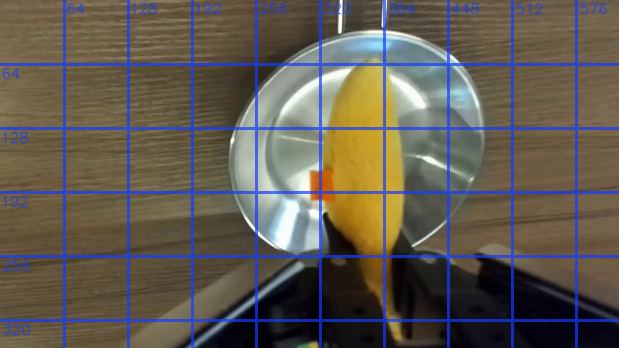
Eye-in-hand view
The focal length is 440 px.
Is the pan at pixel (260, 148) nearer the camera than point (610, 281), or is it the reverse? the pan at pixel (260, 148)
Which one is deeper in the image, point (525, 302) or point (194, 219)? point (194, 219)
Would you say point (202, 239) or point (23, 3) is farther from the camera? point (202, 239)
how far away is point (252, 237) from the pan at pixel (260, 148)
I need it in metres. 0.075 m
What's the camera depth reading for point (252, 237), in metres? 0.291 m
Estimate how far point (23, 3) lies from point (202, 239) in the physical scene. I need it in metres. 0.161 m
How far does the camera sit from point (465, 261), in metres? 0.326 m
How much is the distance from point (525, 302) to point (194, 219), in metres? 0.209 m
